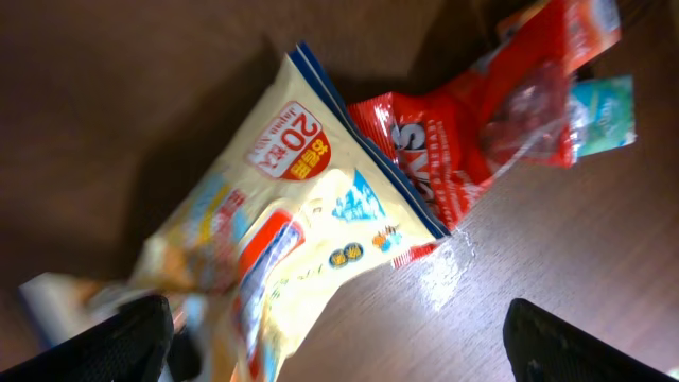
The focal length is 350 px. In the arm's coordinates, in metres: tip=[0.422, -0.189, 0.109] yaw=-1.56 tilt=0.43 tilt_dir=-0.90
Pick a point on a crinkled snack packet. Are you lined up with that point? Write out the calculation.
Crinkled snack packet: at (302, 211)
Going straight down, the gripper lands at: (286, 242)
Offset right in the picture: about 0.008 m
Offset up in the picture: about 0.014 m
Picture right, in the arm's axes = (cos(yaw), sin(yaw)) = (cos(-1.56), sin(-1.56)) = (0.011, -1.000)
Picture up, in the arm's axes = (-sin(yaw), cos(yaw)) = (1.000, 0.011)
Move = offset right * picture right + offset up * picture up = 0.008 * (0.011, -1.000) + 0.014 * (1.000, 0.011) = (0.014, -0.008) m
Target = tip + move = (0.422, -0.189) + (0.014, -0.008) = (0.436, -0.197) m
Length of the move = sqrt(0.014^2 + (-0.008)^2) = 0.016 m
Lined up (within 0.02 m)? 0.016 < 0.02, so yes
